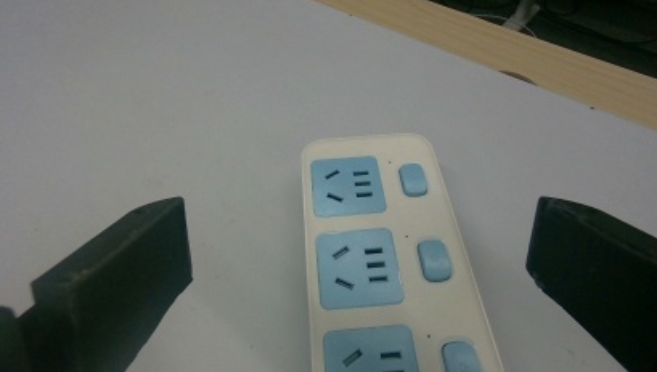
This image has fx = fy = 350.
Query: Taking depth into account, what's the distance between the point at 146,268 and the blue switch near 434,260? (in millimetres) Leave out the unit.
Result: 114
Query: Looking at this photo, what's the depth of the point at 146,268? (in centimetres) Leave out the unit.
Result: 7.2
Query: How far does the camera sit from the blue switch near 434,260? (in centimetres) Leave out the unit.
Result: 14.9
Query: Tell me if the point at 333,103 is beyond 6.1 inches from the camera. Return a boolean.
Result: True
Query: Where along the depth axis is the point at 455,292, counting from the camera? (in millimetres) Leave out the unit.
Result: 142
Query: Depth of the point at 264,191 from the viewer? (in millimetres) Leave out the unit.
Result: 208
